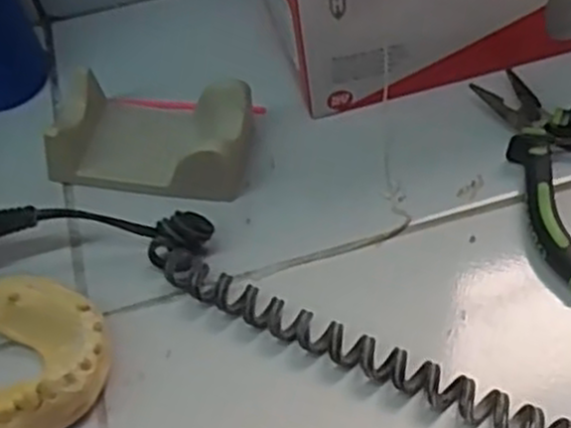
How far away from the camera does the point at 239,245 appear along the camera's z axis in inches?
13.79

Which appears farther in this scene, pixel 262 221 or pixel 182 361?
pixel 262 221

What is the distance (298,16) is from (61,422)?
0.620ft

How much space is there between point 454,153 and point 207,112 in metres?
0.116

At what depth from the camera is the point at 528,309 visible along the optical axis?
317 millimetres

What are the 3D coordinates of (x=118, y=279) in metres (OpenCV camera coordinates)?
(-0.071, 0.029, 0.348)

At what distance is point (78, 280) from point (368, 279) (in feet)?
0.412

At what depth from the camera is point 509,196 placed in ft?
1.155

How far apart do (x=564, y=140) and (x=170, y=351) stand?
0.649ft

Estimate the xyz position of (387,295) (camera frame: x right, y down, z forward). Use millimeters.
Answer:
(43, 34, 323)

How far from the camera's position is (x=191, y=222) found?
339 millimetres

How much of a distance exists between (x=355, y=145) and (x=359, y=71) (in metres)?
0.034

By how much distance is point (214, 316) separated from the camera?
1.086 ft

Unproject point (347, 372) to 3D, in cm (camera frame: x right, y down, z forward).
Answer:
(2.5, 6.4, 31.0)

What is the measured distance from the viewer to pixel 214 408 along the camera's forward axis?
0.308 meters

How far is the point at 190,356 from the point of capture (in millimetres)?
322

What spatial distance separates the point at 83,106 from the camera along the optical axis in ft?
1.242

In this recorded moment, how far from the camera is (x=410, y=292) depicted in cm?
32.4

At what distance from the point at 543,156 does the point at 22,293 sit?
0.747 feet

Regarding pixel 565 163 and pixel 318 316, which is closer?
pixel 318 316
